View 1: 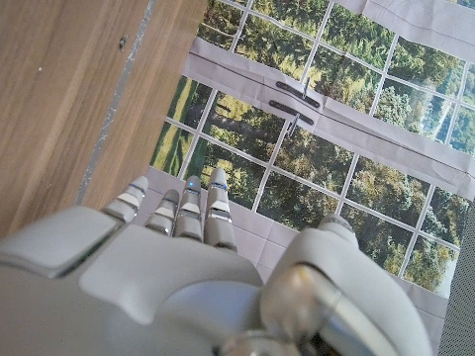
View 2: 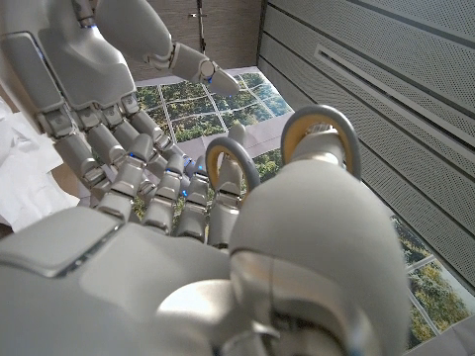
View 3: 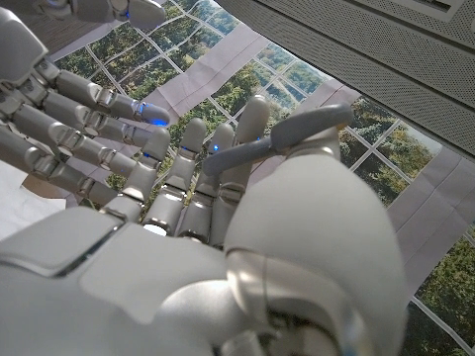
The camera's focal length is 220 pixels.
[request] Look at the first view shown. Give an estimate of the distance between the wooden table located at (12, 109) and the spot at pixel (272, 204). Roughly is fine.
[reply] 51cm
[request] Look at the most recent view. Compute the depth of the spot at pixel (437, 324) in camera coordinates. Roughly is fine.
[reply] 48cm
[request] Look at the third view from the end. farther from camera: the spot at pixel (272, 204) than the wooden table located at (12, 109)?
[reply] Yes
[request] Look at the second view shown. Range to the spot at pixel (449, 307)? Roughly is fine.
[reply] 51cm
